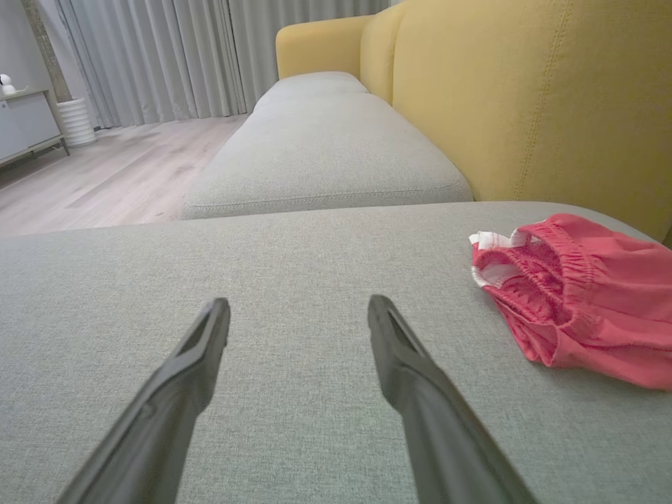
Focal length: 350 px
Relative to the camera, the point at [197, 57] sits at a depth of 333.9 centimeters.
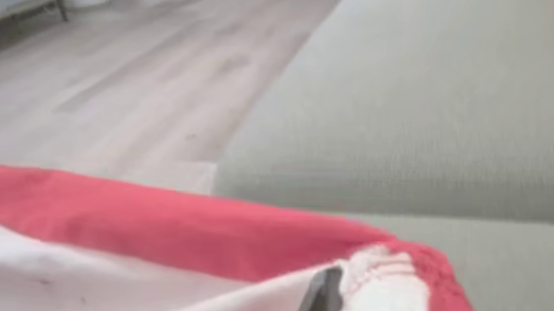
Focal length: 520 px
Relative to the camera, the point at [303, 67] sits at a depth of 85.7 centimeters.
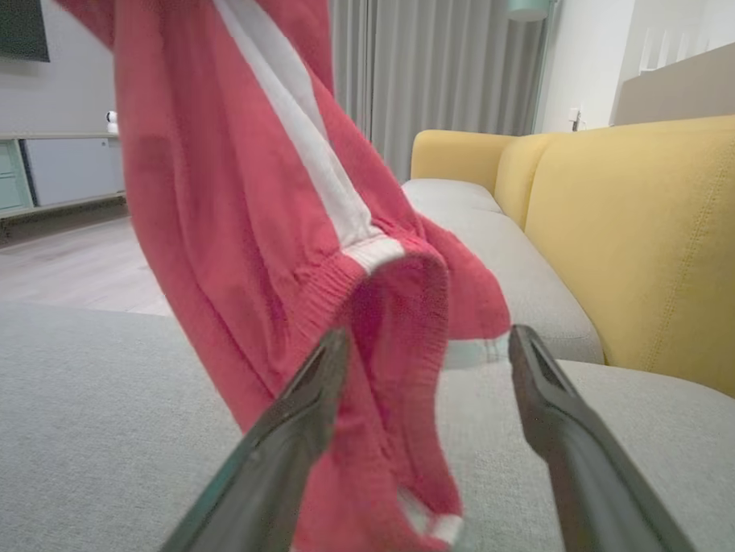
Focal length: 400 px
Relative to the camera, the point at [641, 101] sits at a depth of 133.6 centimeters.
